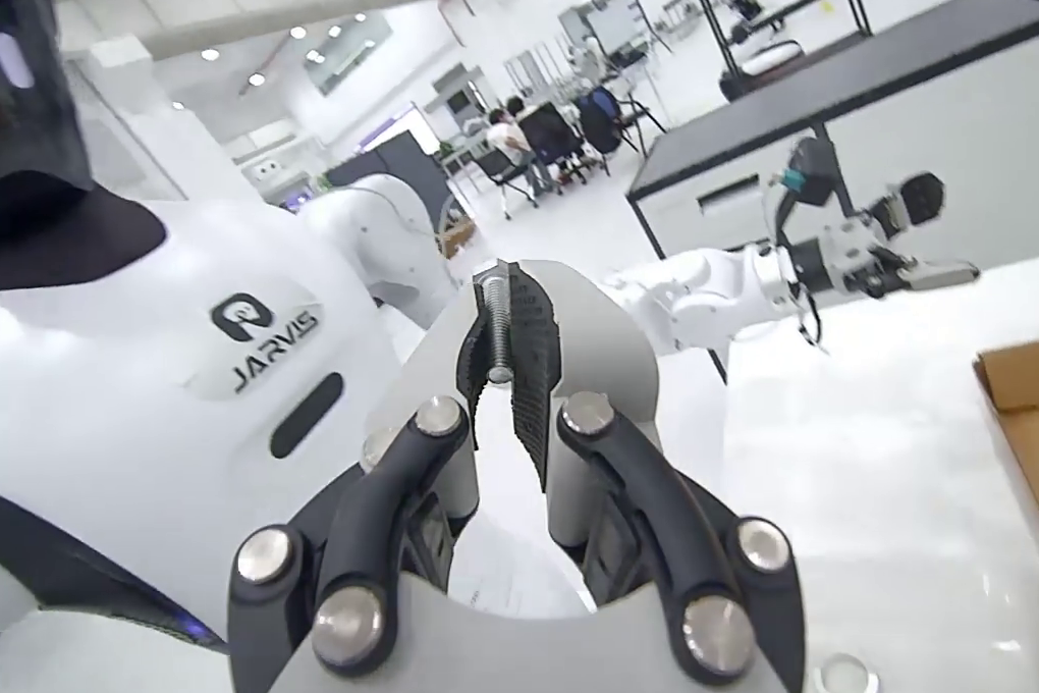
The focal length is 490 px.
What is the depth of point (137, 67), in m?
4.005
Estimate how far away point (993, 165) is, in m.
0.732
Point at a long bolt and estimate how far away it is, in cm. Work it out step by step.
Pixel: (494, 285)
Edges: (493, 274), (502, 383)
Apparent size = sqrt((502 - 493)^2 + (383 - 274)^2) = 109 px
Real size: about 2.8 cm
Distance from the camera = focal length * real size / apparent size = 490 * 2.8 / 109 = 12.6 cm
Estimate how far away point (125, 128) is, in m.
3.894
